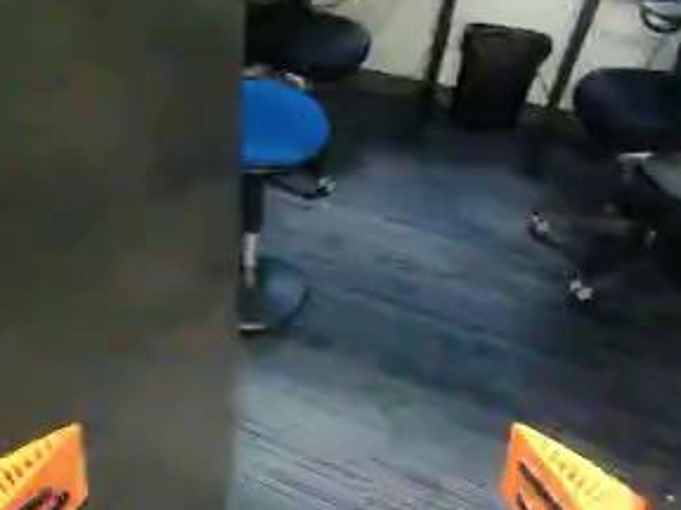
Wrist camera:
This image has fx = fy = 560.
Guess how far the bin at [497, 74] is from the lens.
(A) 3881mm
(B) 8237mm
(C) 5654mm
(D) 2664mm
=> D
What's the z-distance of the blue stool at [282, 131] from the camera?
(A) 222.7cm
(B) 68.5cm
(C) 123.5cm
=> C
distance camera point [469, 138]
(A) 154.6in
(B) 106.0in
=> B
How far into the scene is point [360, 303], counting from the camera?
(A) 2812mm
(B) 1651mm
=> B
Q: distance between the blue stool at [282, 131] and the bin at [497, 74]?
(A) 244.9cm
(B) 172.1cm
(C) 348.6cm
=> B
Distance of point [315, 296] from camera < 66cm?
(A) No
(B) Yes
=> A
